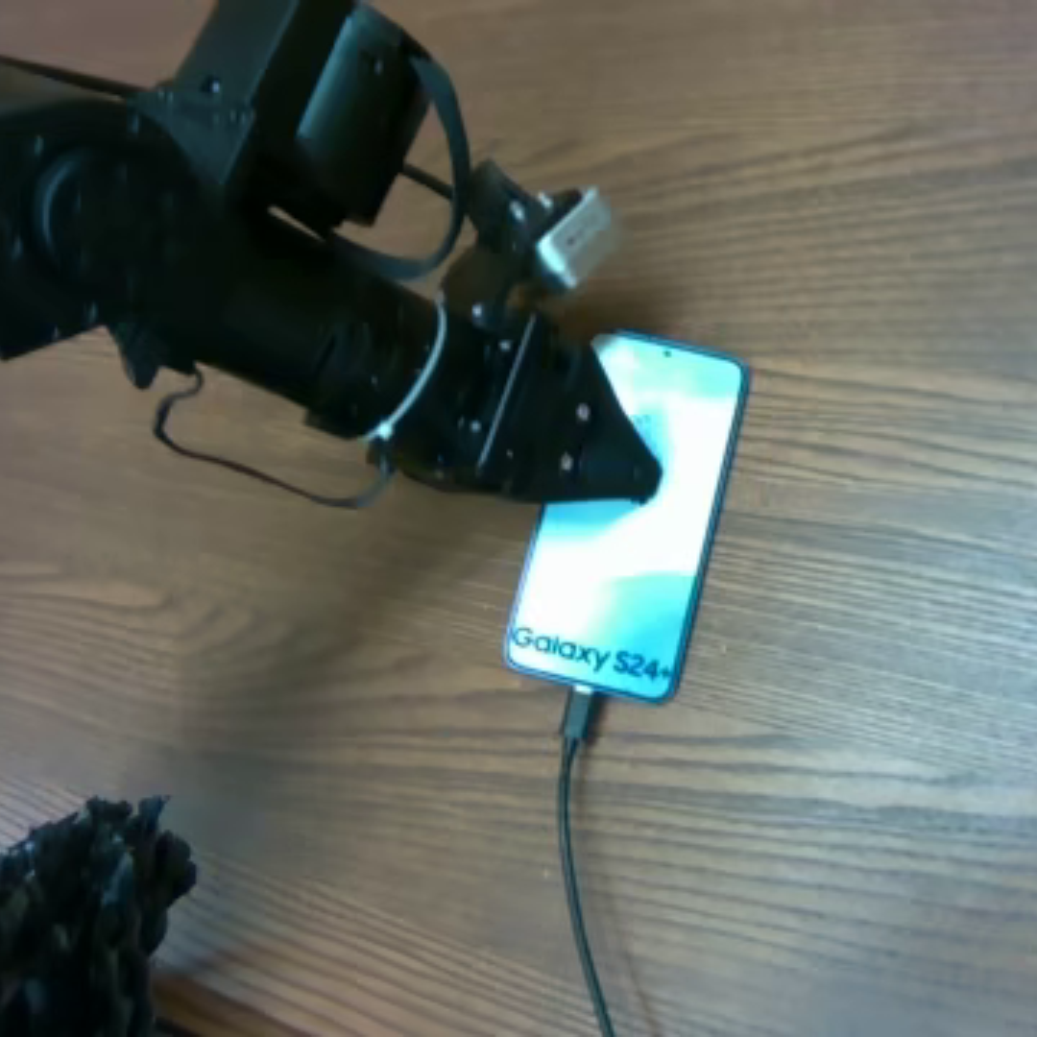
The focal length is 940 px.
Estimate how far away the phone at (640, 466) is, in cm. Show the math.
Real span ~ 16.2 cm
Edge pixels: (585, 688), (671, 344)
Apparent span = sqrt((671 - 585)**2 + (688 - 344)**2) = 355 px
Depth = focal length * real span / apparent span = 940 * 16.2 / 355 = 42.9 cm
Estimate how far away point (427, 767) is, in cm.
44.4
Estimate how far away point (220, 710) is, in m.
0.50
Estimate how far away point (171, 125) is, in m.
0.28
